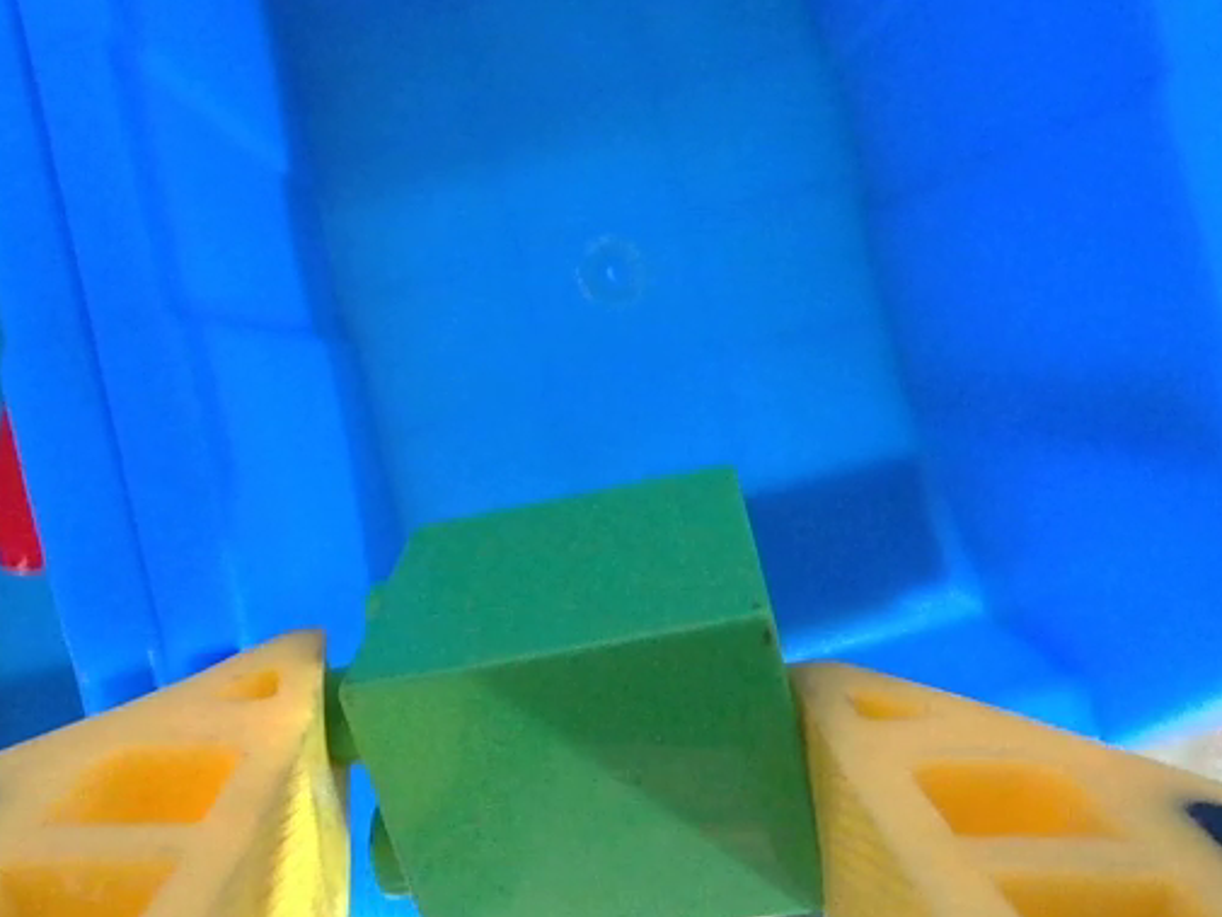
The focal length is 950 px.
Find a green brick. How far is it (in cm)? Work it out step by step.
Position in the image: (565, 707)
Opposite edges: (371, 770), (788, 683)
Apparent span = sqrt((788 - 371)^2 + (770 - 683)^2) = 426 px
True span ≈ 3.6 cm
Distance = focal length * true span / apparent span = 950 * 3.6 / 426 = 8.0 cm
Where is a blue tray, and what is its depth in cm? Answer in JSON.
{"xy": [613, 272], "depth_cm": 22.9}
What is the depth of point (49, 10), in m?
0.118
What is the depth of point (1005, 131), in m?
0.163
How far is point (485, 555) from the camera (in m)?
0.096
